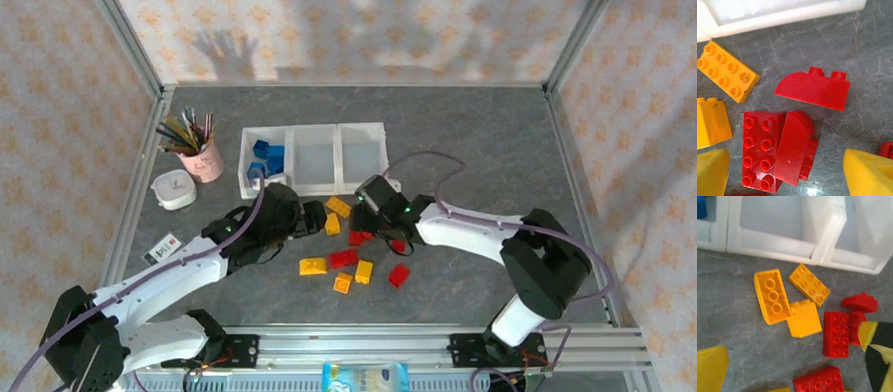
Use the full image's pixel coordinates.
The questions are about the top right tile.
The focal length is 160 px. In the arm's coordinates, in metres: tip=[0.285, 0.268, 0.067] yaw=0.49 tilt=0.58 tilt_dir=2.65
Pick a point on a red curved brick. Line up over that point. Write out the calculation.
Red curved brick: pixel (794, 149)
Where the gripper would land: (794, 149)
Gap right in the picture ~ 0.000 m
Gap up in the picture ~ 0.000 m
Picture right, in the arm's axes = (cos(yaw), sin(yaw)) = (cos(0.49), sin(0.49)) = (0.882, 0.471)
Picture up, in the arm's axes = (-sin(yaw), cos(yaw)) = (-0.471, 0.882)
Move = gap right * picture right + gap up * picture up = 0.000 * (0.882, 0.471) + 0.000 * (-0.471, 0.882) = (0.000, 0.000) m
New position = tip + move = (0.285, 0.268) + (0.000, 0.000) = (0.285, 0.268) m
Length of the move = sqrt(0.000**2 + 0.000**2) = 0.000 m
Lined up already (within 0.02 m)? 0.000 < 0.02, so yes
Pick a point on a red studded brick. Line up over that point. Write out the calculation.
Red studded brick: pixel (760, 155)
Where the gripper would land: (794, 149)
Gap right in the picture ~ -0.031 m
Gap up in the picture ~ -0.012 m
Picture right, in the arm's axes = (cos(yaw), sin(yaw)) = (cos(0.49), sin(0.49)) = (0.882, 0.471)
Picture up, in the arm's axes = (-sin(yaw), cos(yaw)) = (-0.471, 0.882)
Move = gap right * picture right + gap up * picture up = -0.031 * (0.882, 0.471) + (-0.012) * (-0.471, 0.882) = (-0.022, -0.025) m
New position = tip + move = (0.285, 0.268) + (-0.022, -0.025) = (0.263, 0.243) m
Length of the move = sqrt((-0.022)**2 + (-0.025)**2) = 0.033 m
Lined up already (within 0.02 m)? 0.033 >= 0.02, so no
